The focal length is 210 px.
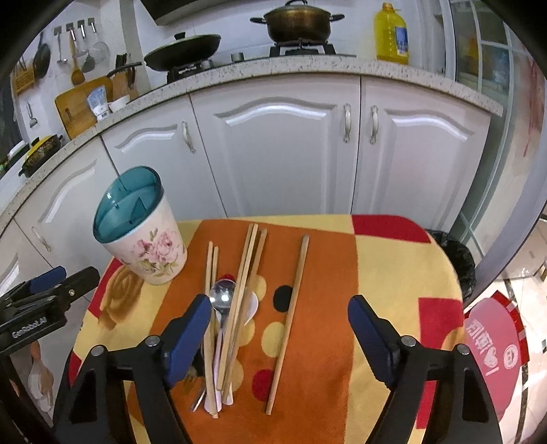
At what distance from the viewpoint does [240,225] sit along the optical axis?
344 mm

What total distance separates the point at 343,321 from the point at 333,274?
0.213 ft

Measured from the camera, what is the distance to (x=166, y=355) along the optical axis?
0.063 metres

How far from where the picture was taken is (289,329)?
218mm

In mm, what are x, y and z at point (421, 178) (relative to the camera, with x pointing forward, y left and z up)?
(506, -442, 196)

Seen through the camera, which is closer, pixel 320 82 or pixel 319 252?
pixel 319 252

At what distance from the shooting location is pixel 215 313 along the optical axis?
0.241 m

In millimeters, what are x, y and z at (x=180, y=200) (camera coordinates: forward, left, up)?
(737, 362, 162)

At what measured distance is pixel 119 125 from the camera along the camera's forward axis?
0.490 metres

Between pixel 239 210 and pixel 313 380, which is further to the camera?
pixel 239 210

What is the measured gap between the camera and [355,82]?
359mm

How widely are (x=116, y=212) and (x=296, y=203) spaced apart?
53.3cm

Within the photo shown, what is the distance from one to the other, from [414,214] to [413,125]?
1.058 feet

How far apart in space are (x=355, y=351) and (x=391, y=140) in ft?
1.693

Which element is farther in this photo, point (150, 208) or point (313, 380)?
point (150, 208)

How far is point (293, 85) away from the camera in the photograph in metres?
0.394

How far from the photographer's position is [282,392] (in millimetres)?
172

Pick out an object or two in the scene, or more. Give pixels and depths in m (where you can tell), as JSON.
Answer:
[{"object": "black bin", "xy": [458, 259]}, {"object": "metal spoon", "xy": [222, 295], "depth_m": 0.236}]
